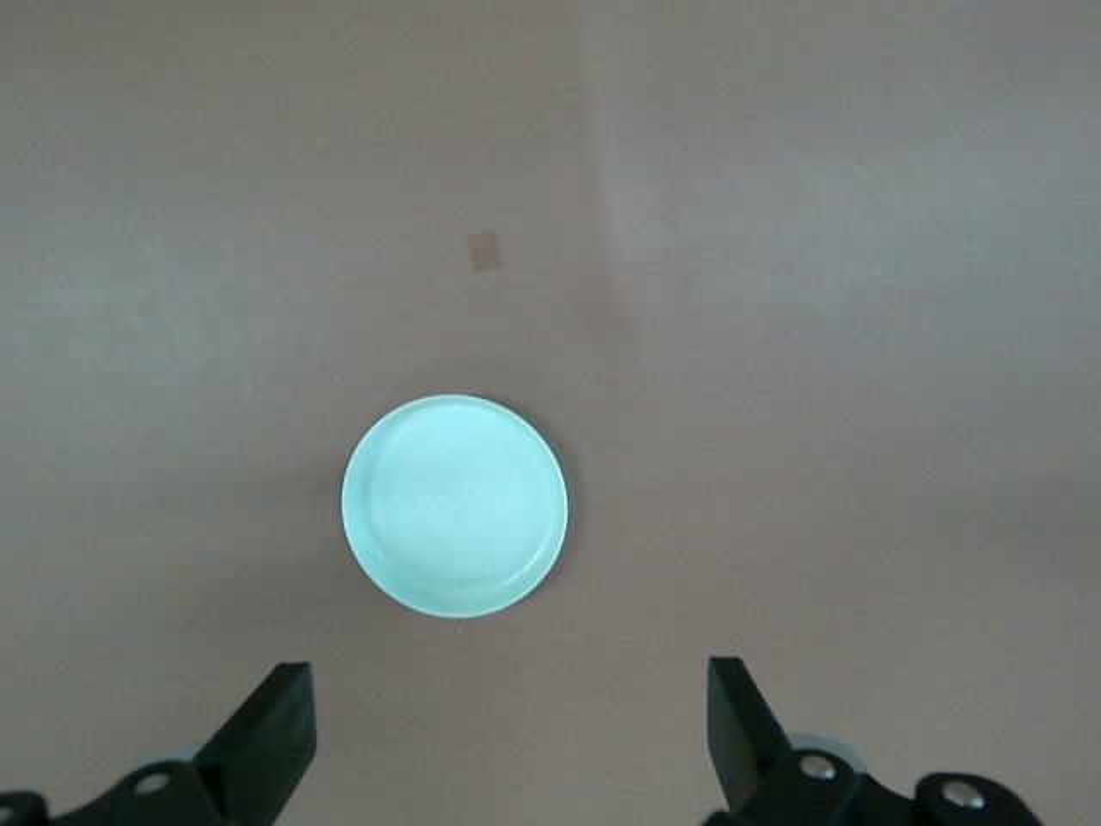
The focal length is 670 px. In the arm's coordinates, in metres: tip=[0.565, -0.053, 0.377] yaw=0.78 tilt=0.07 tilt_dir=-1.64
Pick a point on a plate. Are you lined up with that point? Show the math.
Plate: at (453, 499)
Where the gripper would land: (567, 433)
Gap right in the picture ~ -0.096 m
Gap up in the picture ~ -0.054 m
Picture right, in the arm's axes = (cos(yaw), sin(yaw)) = (cos(0.78), sin(0.78)) = (0.711, 0.703)
Picture up, in the arm's axes = (-sin(yaw), cos(yaw)) = (-0.703, 0.711)
Move = gap right * picture right + gap up * picture up = -0.096 * (0.711, 0.703) + (-0.054) * (-0.703, 0.711) = (-0.030, -0.106) m
Goal = tip + move = (0.565, -0.053) + (-0.030, -0.106) = (0.535, -0.159) m
Distance to move = sqrt((-0.030)**2 + (-0.106)**2) = 0.110 m
Lined up (within 0.02 m)? 0.110 >= 0.02, so no
